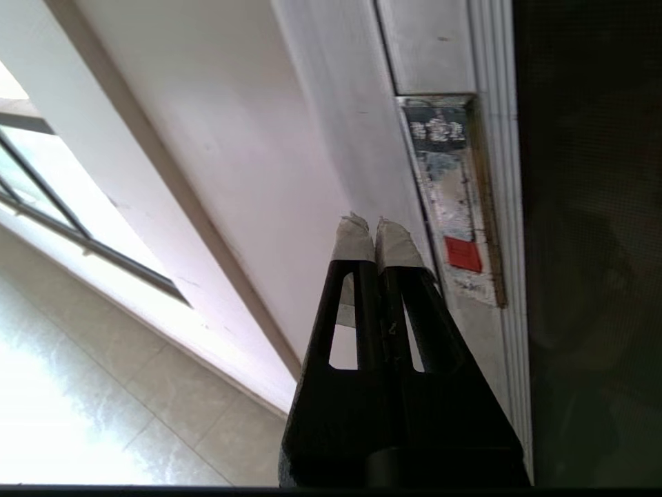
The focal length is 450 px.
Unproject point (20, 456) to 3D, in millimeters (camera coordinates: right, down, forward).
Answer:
(-1409, 942, 2017)

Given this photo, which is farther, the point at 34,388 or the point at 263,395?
the point at 34,388

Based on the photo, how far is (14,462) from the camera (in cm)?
199.9

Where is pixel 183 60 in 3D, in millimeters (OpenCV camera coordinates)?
(-187, -238, 566)

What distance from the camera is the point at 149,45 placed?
592 mm

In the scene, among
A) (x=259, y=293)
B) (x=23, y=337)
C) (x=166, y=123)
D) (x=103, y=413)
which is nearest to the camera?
(x=166, y=123)

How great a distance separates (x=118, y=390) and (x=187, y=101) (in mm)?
1911

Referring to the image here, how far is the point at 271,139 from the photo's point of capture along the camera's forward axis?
1.861 feet

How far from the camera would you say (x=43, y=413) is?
2.165m

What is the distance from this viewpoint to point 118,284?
82.61 inches

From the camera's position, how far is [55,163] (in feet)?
5.101

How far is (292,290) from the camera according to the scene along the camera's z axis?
88.1 centimetres

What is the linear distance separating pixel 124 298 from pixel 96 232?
0.484 metres

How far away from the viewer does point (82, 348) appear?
2.427 metres

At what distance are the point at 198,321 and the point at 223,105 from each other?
1.070 m

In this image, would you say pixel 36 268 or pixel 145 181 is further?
pixel 36 268

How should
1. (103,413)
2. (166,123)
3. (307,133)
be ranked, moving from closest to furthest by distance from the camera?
(307,133) < (166,123) < (103,413)

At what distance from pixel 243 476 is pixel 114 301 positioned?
1.458m

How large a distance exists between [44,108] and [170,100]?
474 mm

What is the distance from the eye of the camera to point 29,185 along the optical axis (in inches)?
80.26

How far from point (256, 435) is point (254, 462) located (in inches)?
4.03

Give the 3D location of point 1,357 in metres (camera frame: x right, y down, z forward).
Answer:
(-1.908, 0.629, 2.581)

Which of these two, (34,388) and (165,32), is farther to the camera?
(34,388)
